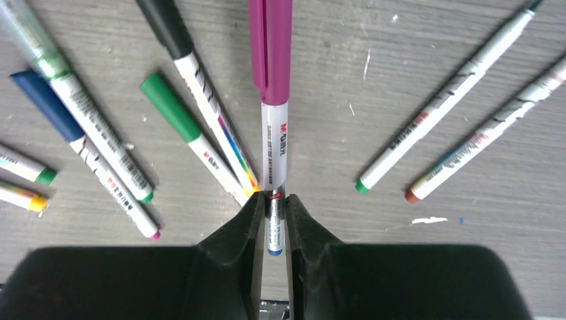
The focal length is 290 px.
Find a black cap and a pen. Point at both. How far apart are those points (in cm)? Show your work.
Black cap: pixel (173, 38), depth ≈ 13.3 cm
Pen: pixel (28, 80), depth ≈ 14.3 cm
Offset in the image plane ≈ 7.9 cm
Depth offset = 14.3 - 13.3 = 1.0 cm
Distance = √(offset in the image plane² + depth offset²) = √(7.9² + 1.0²) = 8.0 cm
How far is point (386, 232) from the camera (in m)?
0.24
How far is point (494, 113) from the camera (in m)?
0.17
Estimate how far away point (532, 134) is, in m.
0.18
